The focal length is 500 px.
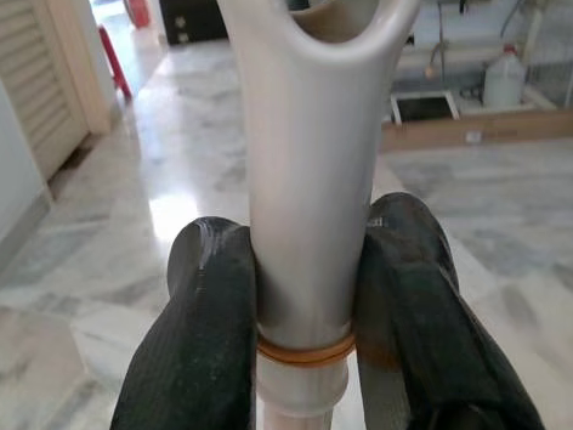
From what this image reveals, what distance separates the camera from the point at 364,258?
0.091 meters

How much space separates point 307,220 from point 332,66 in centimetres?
2.5

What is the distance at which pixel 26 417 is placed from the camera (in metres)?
0.998

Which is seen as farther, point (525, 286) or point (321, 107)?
point (525, 286)

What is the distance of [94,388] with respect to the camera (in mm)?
1045

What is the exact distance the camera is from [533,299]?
45.12 inches

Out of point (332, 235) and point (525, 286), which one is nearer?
point (332, 235)

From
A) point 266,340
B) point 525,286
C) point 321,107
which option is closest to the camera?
point 321,107

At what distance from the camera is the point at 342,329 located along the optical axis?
0.095 metres

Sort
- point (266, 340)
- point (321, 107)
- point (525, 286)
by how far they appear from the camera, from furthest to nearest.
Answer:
1. point (525, 286)
2. point (266, 340)
3. point (321, 107)

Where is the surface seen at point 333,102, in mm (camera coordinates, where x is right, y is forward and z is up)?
(6, 68, 15)

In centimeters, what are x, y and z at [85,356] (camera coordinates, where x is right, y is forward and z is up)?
(-46.4, 112.5, -32.6)

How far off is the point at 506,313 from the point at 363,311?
115.3 cm

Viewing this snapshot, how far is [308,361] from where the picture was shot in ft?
0.304

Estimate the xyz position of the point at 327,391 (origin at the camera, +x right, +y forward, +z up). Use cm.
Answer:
(0.9, 11.1, -3.9)

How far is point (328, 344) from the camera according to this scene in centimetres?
9.4

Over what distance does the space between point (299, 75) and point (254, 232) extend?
3.1cm

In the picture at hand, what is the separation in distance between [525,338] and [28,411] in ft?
3.446

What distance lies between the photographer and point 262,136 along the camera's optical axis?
2.94 inches

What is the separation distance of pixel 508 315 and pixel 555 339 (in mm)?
102

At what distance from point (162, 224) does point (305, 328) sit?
155.0 cm

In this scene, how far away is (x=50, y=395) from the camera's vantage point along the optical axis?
104.0cm
